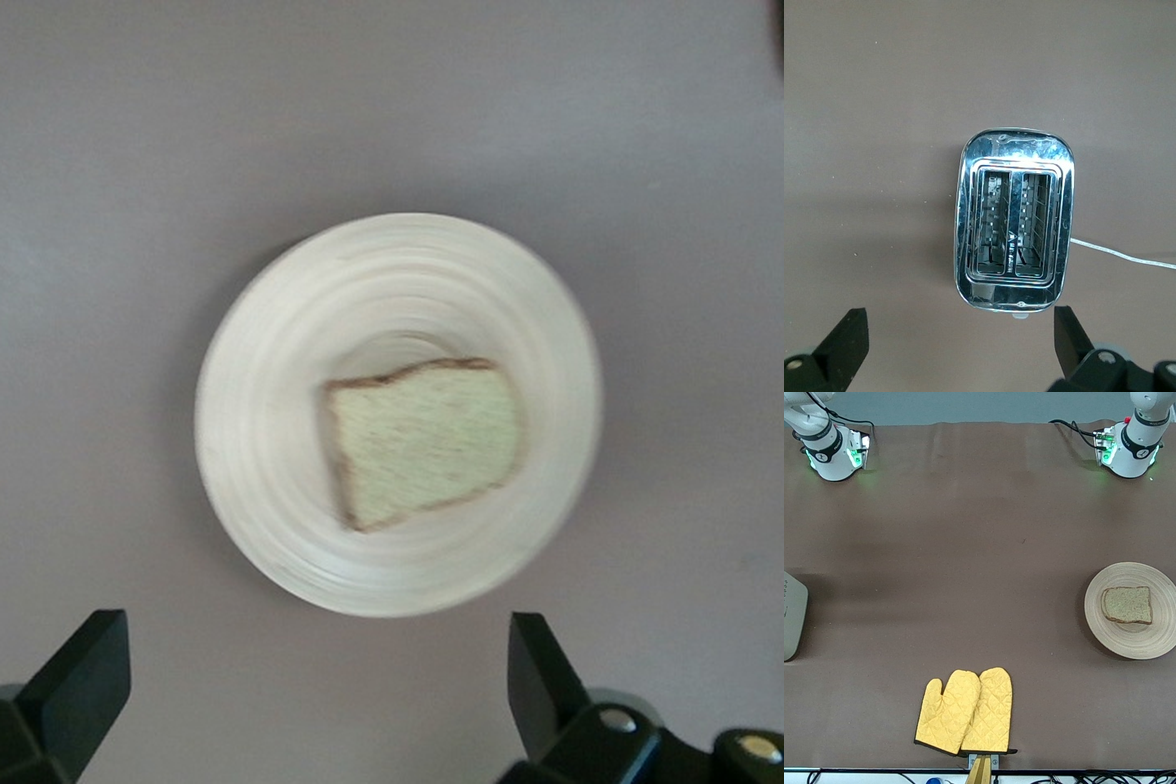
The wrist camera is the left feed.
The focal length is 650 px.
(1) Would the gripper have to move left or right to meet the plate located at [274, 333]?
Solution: That's left.
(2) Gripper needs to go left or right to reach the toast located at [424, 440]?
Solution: Right, as far as I can tell.
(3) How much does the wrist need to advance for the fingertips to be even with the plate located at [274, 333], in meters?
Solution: Around 0.293 m to go.
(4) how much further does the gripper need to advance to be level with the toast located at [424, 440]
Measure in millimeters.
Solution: 325 mm or so.
